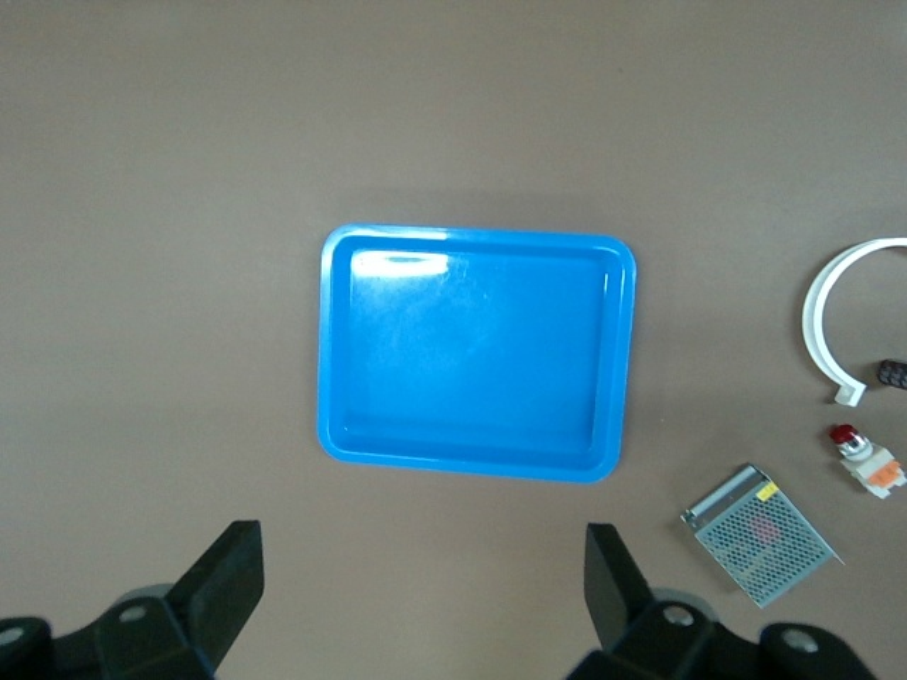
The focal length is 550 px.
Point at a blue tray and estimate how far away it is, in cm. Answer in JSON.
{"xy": [474, 354], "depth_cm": 61.8}
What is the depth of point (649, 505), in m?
0.62
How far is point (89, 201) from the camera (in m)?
0.64
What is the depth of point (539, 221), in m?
0.60
